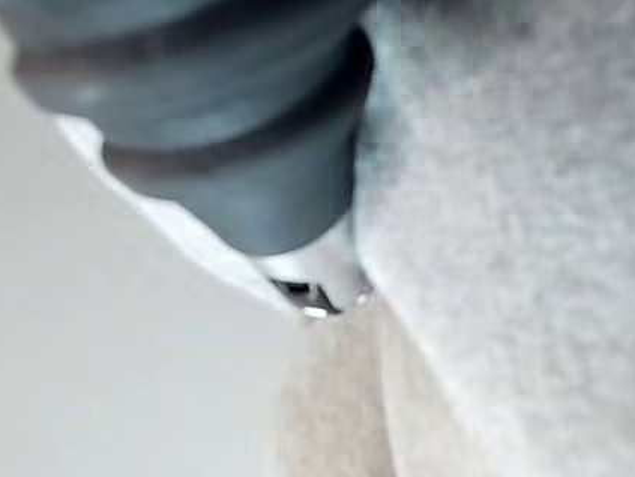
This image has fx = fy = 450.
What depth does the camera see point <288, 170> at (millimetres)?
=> Its depth is about 70 millimetres.
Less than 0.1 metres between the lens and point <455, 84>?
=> Yes.
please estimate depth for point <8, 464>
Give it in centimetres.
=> The depth is 62.0 centimetres.
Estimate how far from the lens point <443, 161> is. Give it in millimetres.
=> Somewhere near 70 millimetres.
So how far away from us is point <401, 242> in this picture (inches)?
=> It's roughly 3.1 inches from the lens.
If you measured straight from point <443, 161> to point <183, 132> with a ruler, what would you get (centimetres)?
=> 3.9 centimetres or so.
